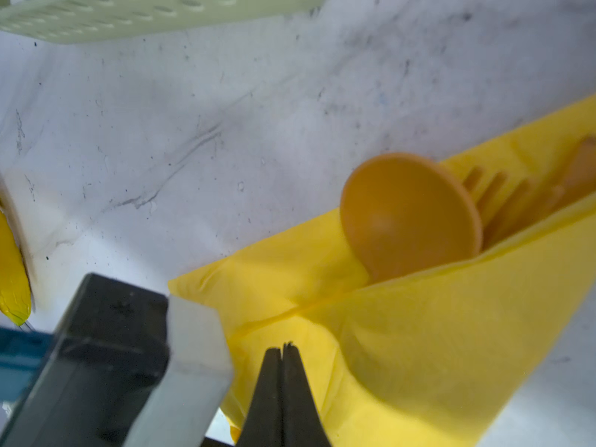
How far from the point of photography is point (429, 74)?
0.255ft

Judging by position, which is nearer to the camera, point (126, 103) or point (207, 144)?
point (207, 144)

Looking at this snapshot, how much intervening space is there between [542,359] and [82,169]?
28.1 centimetres

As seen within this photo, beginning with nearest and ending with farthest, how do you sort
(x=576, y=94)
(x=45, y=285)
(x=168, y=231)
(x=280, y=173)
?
(x=576, y=94)
(x=280, y=173)
(x=168, y=231)
(x=45, y=285)

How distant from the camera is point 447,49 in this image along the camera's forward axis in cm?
7.4

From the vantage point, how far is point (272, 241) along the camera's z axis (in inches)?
4.60

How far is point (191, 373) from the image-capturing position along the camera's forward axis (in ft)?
0.208

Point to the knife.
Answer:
(583,166)

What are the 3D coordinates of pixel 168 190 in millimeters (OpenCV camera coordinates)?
(-78, -19, 145)

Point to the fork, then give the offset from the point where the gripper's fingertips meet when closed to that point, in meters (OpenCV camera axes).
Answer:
(504, 217), offset (0.065, -0.049, -0.022)

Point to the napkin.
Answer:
(429, 347)

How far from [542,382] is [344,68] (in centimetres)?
11.3

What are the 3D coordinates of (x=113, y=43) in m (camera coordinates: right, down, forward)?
(-0.109, -0.100, 0.138)

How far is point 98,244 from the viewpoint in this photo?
204mm

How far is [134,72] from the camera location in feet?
0.442

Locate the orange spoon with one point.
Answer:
[410, 216]

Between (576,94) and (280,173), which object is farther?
(280,173)

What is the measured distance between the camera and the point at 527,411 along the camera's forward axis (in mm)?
89

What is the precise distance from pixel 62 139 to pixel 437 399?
0.291 meters

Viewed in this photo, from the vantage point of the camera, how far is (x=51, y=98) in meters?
0.187

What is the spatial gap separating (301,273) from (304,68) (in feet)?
0.252
